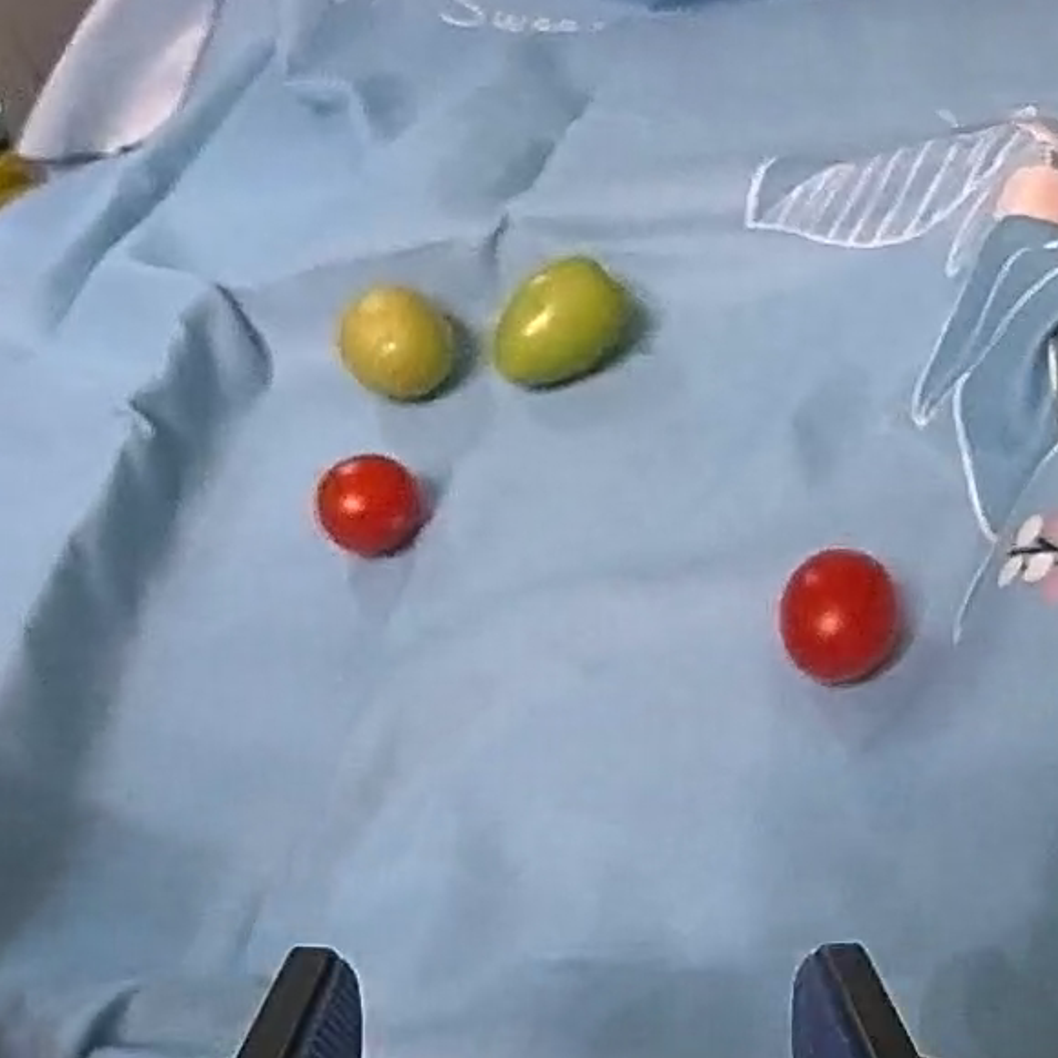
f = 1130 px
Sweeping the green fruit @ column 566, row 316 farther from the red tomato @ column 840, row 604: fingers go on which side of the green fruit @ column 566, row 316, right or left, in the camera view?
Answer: right
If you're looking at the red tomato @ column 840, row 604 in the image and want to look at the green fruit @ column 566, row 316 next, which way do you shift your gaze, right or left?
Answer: left
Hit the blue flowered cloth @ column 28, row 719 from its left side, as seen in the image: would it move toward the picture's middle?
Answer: yes
